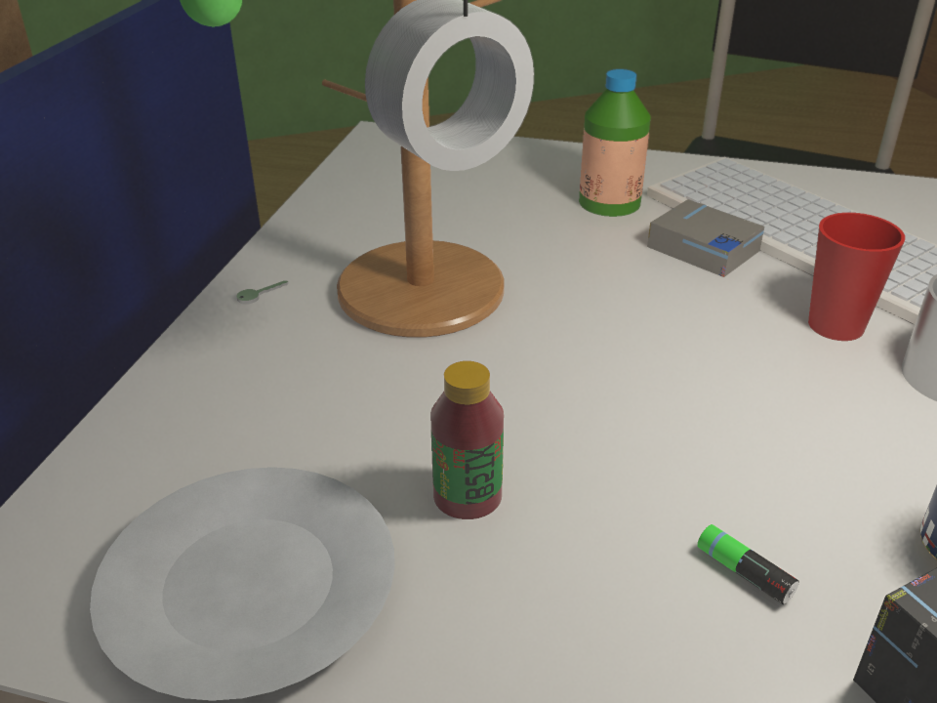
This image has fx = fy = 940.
How do the bottle at (467, 443) and the cup at (851, 272) compare, which is closer to the camera?
[A] the bottle
[B] the cup

A

Using depth, how far is the bottle at (467, 443) from the key at (255, 294)?
[A] 0.162 m
[B] 0.241 m
[C] 0.357 m
[D] 0.531 m

C

Please compare the spot at pixel (423, 322) and the plate at (242, 583) and say which is nearer to the camera.
[A] the spot at pixel (423, 322)
[B] the plate at (242, 583)

B

